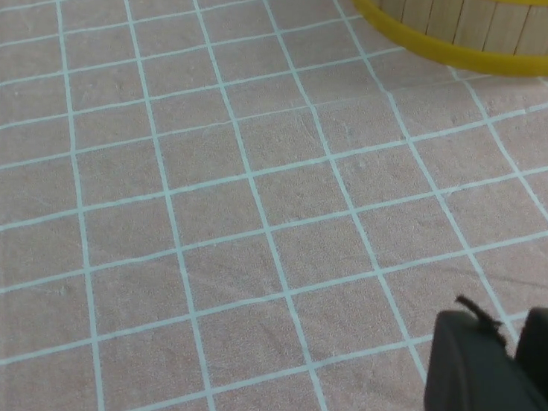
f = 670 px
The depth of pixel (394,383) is 31.0 centimeters.
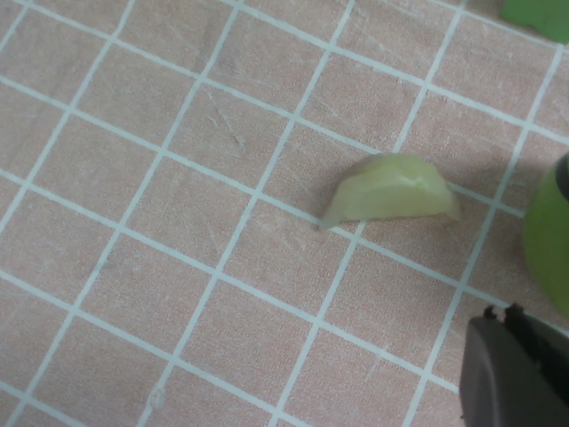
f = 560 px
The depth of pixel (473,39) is 26.5 centimeters.
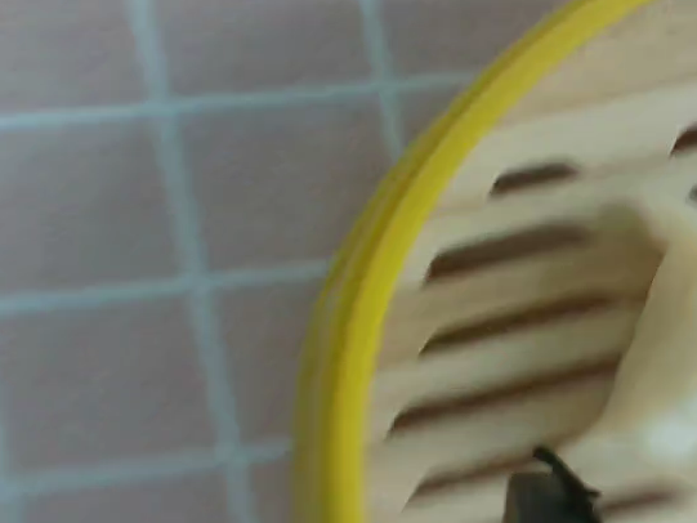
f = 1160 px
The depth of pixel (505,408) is 24.6 centimeters.
